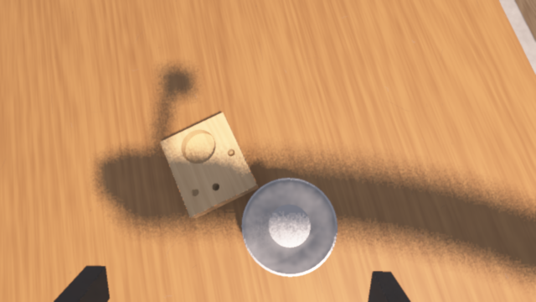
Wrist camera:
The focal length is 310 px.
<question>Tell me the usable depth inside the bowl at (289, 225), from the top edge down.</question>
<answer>Approx. 0.039 m.</answer>
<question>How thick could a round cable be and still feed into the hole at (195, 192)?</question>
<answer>Approx. 0.008 m.</answer>
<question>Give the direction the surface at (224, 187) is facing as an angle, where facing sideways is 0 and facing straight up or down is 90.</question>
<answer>Approx. 90°.</answer>
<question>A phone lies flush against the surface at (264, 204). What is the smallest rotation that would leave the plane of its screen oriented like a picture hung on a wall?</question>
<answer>Approx. 35°.</answer>
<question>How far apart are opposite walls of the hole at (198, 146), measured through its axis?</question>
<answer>Approx. 0.038 m.</answer>
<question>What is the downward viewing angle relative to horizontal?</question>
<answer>Approx. 76°.</answer>
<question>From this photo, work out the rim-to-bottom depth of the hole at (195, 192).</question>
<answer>Approx. 0.004 m.</answer>
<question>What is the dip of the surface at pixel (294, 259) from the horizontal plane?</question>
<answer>Approx. 55°.</answer>
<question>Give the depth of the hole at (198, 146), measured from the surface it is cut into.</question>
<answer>Approx. 0.015 m.</answer>
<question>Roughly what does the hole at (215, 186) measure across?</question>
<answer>Approx. 0.008 m.</answer>
